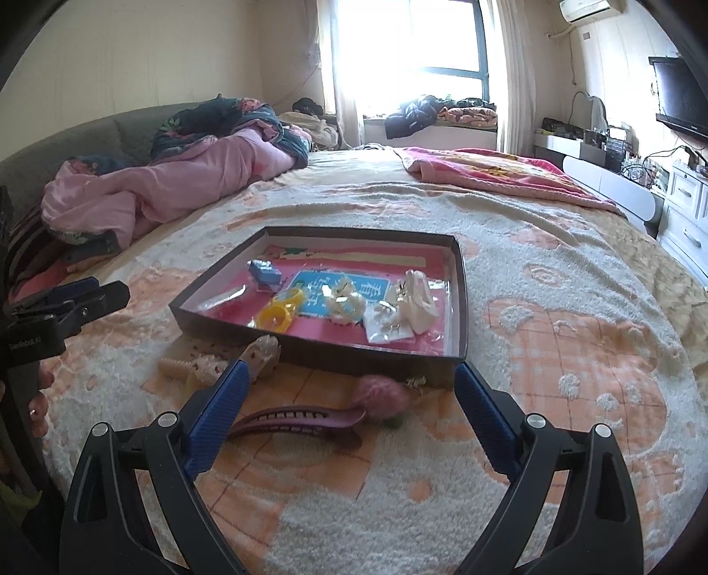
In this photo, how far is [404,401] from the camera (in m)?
0.172

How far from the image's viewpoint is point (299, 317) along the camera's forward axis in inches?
11.27

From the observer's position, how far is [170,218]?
697mm

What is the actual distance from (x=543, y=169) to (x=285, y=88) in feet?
8.573

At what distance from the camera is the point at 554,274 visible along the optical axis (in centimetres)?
31.6

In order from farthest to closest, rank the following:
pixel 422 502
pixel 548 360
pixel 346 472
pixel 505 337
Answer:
1. pixel 505 337
2. pixel 548 360
3. pixel 346 472
4. pixel 422 502

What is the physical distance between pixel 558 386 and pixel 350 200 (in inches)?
22.55

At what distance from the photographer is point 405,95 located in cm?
246.0

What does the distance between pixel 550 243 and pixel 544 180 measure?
54.8 centimetres

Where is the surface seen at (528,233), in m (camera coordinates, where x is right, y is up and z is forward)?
(0.331, 0.105, 0.422)

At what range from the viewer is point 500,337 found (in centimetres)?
23.7

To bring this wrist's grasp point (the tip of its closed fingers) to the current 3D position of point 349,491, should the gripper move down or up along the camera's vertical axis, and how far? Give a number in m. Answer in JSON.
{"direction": "down", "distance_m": 0.086}

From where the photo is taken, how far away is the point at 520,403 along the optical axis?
0.562 ft

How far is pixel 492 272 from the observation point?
33.8cm

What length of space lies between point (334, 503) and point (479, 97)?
3.683m

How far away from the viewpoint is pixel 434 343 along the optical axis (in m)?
0.243

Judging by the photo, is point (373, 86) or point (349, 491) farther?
point (373, 86)

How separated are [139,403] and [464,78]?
374.2 centimetres

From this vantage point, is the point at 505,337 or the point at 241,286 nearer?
the point at 505,337

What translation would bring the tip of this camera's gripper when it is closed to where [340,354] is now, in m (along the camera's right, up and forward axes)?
(-0.009, -0.013, 0.076)

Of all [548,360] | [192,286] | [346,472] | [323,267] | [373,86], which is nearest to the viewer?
[346,472]

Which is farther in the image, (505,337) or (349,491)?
(505,337)

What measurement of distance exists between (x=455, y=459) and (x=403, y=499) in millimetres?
45

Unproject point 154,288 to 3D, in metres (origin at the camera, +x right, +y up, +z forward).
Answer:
(-0.340, 0.003, 0.380)

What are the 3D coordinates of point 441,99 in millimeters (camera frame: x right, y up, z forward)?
(982, 2062, 2290)

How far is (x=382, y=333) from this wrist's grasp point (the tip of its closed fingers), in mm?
113

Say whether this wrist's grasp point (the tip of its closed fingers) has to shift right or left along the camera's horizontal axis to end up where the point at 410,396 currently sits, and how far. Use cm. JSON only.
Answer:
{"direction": "right", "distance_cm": 4.1}
